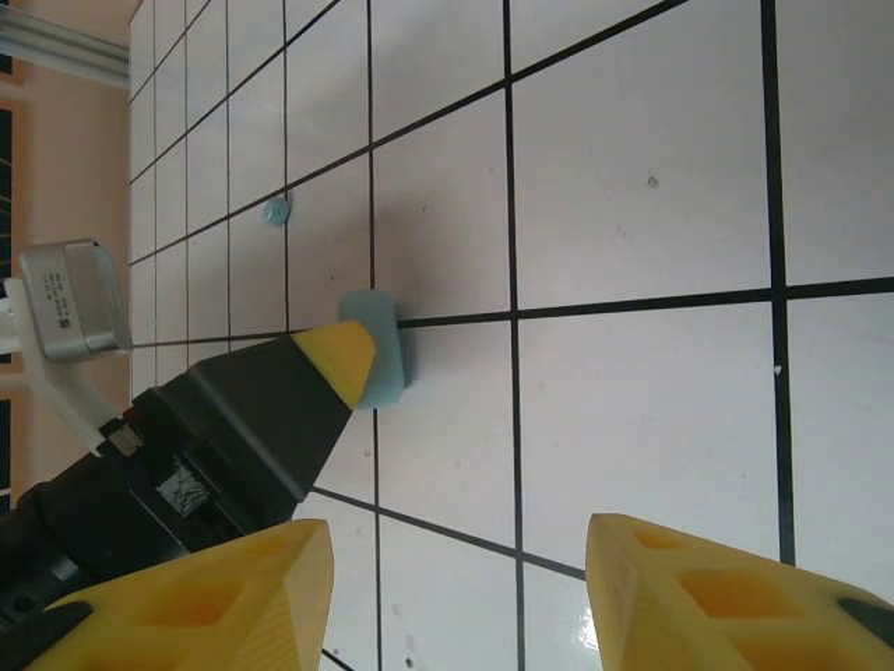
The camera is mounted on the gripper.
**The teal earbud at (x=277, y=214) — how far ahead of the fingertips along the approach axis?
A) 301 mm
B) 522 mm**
A

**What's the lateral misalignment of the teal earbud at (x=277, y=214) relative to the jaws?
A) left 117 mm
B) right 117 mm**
A

